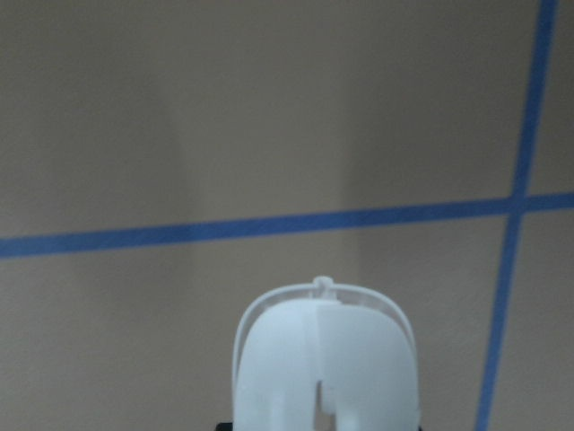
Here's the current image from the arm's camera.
is pixel (210, 299) more distant from the lens than pixel (563, 390)
No.

Pixel (187, 362) closer than 49 centimetres to the lens?
Yes.

Distance of pixel (532, 56) relative to pixel (563, 390), in cm? Just the number.
23.1

Judging from the image, how far is pixel (210, 299) from pixel (559, 390), in cm? Just the number.
25.6

If I'm looking through this camera, how far away is pixel (532, 56), in cm? Just the number.
22.3

How much more distant than pixel (281, 231) is pixel (482, 392), in cm? Just the number.
5.2

depth from camera for pixel (559, 390)
(in cm) Just the number.
29.4

